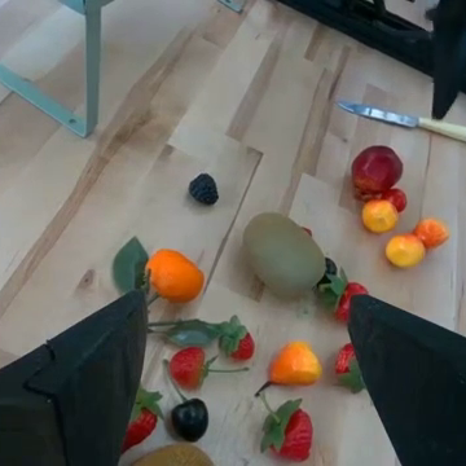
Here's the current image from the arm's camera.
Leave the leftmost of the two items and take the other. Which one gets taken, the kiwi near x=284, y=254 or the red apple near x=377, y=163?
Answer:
the red apple
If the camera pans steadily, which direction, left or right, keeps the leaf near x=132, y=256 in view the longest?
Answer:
left
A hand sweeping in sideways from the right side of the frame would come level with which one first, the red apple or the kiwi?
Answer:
the red apple
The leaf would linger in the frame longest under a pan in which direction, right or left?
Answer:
left
